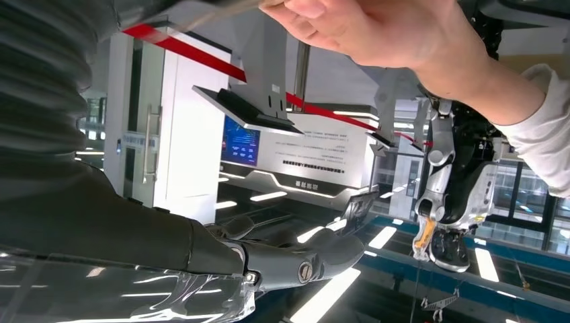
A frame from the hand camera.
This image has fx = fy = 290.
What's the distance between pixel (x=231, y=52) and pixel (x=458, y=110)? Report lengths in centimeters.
Approx. 318.1cm
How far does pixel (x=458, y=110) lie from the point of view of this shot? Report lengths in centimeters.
Approx. 162.0cm
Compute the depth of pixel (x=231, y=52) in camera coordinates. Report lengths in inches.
Approx. 157.2in
